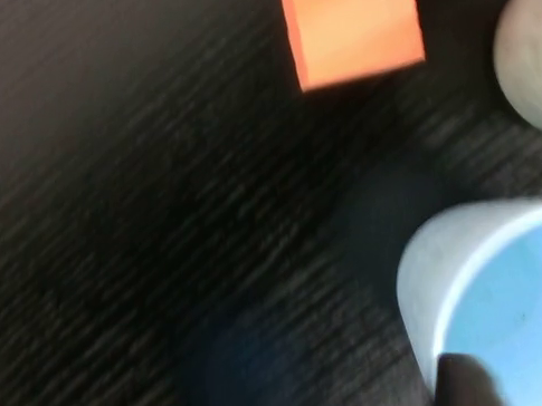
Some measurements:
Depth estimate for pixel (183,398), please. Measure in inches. About 10.1 inches.
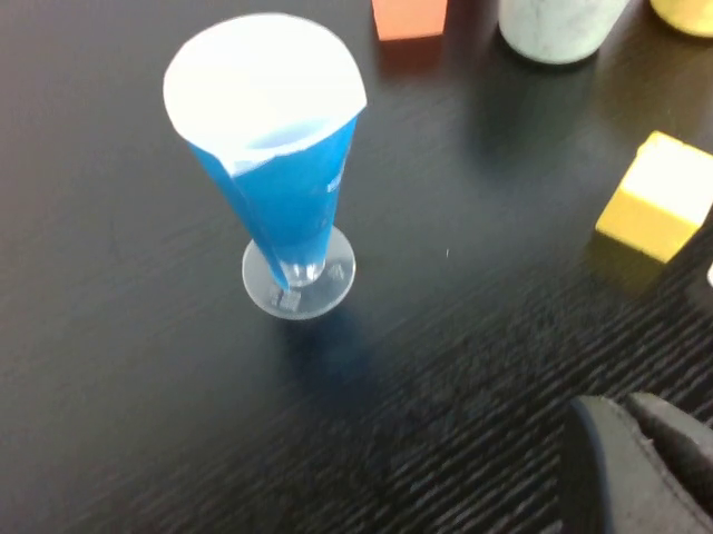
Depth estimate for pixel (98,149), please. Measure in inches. About 13.8 inches.
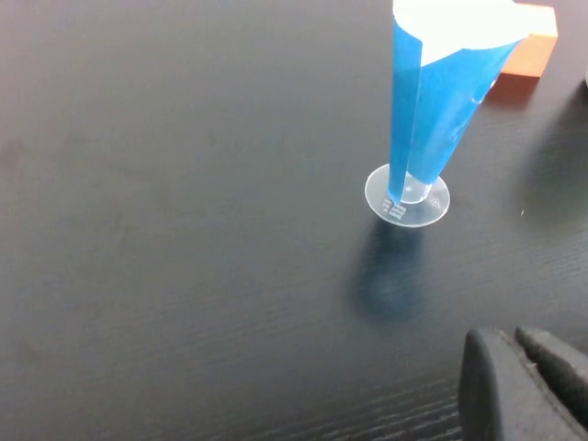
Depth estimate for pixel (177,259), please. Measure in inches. About 12.5 inches.
